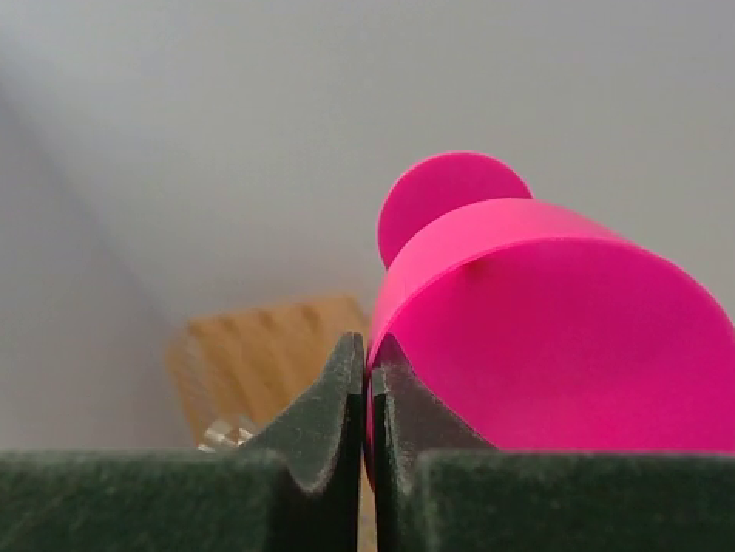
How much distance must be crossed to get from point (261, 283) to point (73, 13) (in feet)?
1.475

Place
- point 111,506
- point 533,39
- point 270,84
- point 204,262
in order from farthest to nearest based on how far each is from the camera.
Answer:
point 204,262
point 270,84
point 533,39
point 111,506

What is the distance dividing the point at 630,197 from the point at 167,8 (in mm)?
591

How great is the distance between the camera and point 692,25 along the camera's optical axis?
55.7 cm

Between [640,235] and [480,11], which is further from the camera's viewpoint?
[640,235]

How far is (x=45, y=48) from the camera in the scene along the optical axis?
83.6 cm

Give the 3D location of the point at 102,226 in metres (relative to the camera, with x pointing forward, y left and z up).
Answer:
(1.013, 0.442, 0.083)

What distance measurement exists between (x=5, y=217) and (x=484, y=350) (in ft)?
3.013

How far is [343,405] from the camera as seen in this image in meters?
0.098

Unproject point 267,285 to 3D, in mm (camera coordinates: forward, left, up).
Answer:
(960, 157, -15)

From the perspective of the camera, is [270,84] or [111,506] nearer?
[111,506]

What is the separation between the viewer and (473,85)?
66.3 cm

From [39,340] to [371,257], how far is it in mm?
514

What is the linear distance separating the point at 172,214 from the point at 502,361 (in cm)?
84.2

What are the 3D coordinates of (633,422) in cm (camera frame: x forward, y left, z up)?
(15.5, -6.9, -3.8)

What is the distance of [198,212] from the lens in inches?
36.13

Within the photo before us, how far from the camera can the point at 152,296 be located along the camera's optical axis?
1072 mm

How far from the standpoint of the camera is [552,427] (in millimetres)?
168

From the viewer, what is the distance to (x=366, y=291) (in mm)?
897

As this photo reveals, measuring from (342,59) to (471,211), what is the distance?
587 mm

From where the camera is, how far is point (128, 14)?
0.761 meters

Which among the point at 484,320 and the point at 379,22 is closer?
the point at 484,320

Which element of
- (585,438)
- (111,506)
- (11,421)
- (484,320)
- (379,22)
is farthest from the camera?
(11,421)
